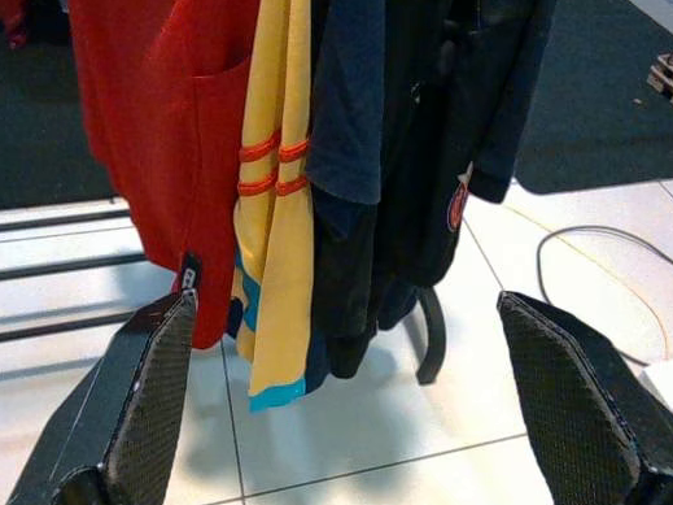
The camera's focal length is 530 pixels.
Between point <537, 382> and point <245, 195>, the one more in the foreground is point <537, 382>.
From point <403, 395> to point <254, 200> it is 68.0cm.
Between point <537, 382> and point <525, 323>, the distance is 1.1cm.
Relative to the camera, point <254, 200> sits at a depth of 37.6cm.
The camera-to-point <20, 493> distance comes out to 6.3cm.
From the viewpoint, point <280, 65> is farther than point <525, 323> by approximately 20.5cm.
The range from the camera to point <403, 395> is 96.3cm.
